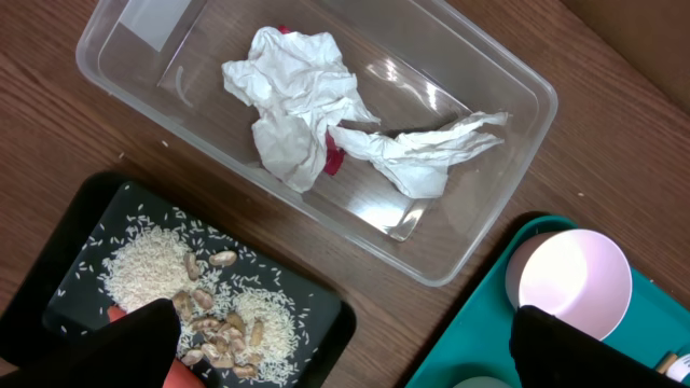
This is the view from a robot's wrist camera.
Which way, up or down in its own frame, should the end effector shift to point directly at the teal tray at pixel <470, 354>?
Down.
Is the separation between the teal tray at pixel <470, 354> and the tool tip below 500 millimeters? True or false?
True.
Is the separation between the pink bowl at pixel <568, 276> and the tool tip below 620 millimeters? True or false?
True.
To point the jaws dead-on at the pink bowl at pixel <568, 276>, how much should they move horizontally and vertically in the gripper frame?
243 millimeters right, then 176 millimeters down.
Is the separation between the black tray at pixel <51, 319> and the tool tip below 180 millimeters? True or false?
False.
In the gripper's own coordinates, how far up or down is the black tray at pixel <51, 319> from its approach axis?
179 millimeters down.
